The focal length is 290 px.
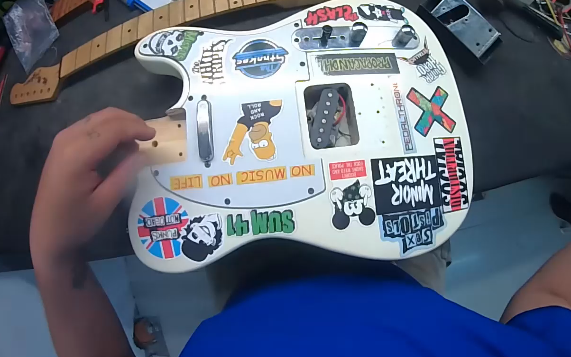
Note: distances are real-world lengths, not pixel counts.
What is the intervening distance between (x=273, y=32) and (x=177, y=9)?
171 mm

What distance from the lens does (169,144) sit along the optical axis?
0.304 metres

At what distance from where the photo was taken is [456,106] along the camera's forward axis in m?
0.298

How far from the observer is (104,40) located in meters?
0.353

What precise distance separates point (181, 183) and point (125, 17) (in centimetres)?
36.4

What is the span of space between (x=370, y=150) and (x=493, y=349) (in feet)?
0.756

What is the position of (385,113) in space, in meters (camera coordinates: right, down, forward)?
(0.107, -0.070, 0.295)

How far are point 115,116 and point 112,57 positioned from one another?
0.225 metres

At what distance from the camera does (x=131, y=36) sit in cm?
34.8

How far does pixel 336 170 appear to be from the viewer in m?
0.287

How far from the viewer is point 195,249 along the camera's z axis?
27.4cm

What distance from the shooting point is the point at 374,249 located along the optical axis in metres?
0.280

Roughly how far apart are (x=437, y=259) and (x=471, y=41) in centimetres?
41.3

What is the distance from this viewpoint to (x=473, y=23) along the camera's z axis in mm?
314

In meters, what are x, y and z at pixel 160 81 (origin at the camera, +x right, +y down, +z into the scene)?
(-0.184, -0.137, 0.377)

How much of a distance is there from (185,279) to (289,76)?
3.334ft

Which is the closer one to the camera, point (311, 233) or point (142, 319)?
point (311, 233)

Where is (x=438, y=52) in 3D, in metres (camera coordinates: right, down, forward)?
(0.189, -0.158, 0.305)

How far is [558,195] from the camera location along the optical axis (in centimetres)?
96.7
